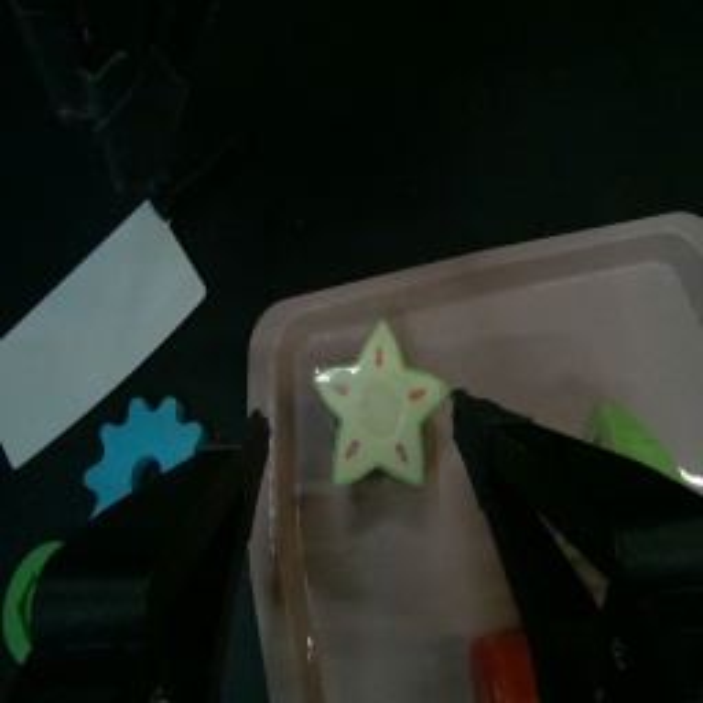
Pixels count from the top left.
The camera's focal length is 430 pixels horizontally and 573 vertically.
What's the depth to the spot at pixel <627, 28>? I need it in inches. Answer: That's 9.4 inches.
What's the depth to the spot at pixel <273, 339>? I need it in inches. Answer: That's 8.0 inches.
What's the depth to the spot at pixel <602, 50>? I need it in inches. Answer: That's 9.3 inches.
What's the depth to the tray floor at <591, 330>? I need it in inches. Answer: That's 7.6 inches.
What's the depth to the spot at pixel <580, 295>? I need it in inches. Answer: That's 7.8 inches.
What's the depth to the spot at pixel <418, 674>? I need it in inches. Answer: That's 6.6 inches.
